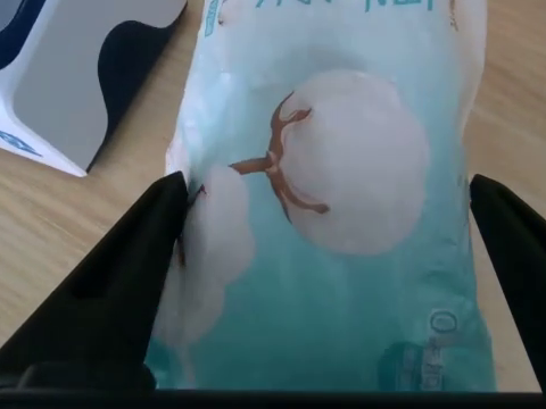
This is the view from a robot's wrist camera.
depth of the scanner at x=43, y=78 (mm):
147
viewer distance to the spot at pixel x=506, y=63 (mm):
172
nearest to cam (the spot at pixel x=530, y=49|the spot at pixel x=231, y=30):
spot at pixel x=231, y=30
